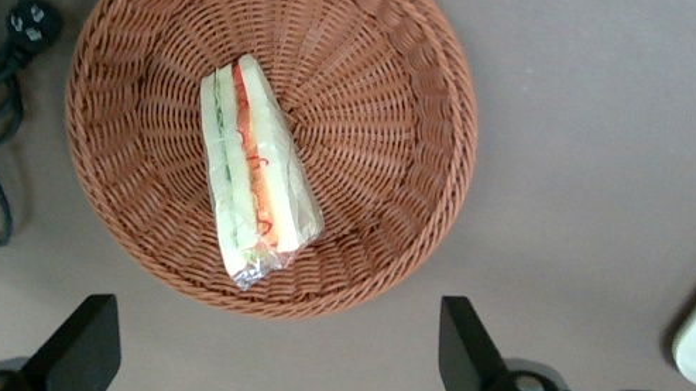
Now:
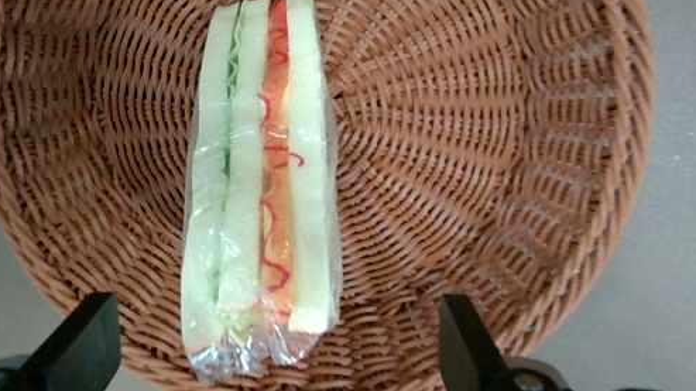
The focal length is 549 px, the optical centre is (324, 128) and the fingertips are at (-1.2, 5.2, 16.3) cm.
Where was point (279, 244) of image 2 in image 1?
[263, 210]
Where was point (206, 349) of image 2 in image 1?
[240, 272]
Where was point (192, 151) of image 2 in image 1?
[208, 170]
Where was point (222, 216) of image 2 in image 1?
[231, 203]
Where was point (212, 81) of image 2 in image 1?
[209, 127]
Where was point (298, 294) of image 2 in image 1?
[278, 233]
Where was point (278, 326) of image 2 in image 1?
[272, 252]
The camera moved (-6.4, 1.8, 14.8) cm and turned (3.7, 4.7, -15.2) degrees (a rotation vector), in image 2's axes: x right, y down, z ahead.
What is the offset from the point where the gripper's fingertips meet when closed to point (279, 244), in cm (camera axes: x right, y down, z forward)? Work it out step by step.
In image 1: (263, 210)
Lens distortion: small
Without the rotation = (263, 210) rotated by (-3.7, -4.7, 15.2) degrees = (192, 222)
Disparity in x = 192 - 279 = -87 px
Pixels from centre = 192 - 324 = -132 px
Depth = (focal length · move right - pixels from centre · move ahead) / disparity = (549 · (-6.4) - (-132) · 14.8) / (-87) = (-3513.6 - (-1953.6)) / (-87) = -1560 / (-87) = 17.9 cm
Right of the camera = (x - centre x) · depth / focal length = (279 - 324) · 17.9 / 549 = -1.5 cm
Down from the camera = (y - centre y) · depth / focal length = (244 - 128) · 17.9 / 549 = 3.8 cm
Offset = (right, down, depth) - fingertips = (-1.5, 3.8, 17.9) - (-1.2, 5.2, 16.3) = (-0.3, -1.4, 1.6) cm
Between the fingers? no
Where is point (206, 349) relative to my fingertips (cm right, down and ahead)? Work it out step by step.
In image 1: (240, 272)
Lens distortion: small
Without the rotation = (240, 272) rotated by (-3.7, -4.7, 15.2) degrees = (151, 279)
Disparity in y = 279 - 349 = -70 px
Pixels from centre = 279 - 128 = 151 px
Depth = (focal length · move down - pixels from centre · move ahead) / disparity = (549 · 1.8 - 151 · 14.8) / (-70) = (988.2 - 2234.8) / (-70) = -1246.6 / (-70) = 17.8 cm
Right of the camera = (x - centre x) · depth / focal length = (206 - 324) · 17.8 / 549 = -3.8 cm
Down from the camera = (y - centre y) · depth / focal length = (349 - 128) · 17.8 / 549 = 7.2 cm
Offset = (right, down, depth) - fingertips = (-3.8, 7.2, 17.8) - (-1.2, 5.2, 16.3) = (-2.6, 2.0, 1.5) cm
Between the fingers? no
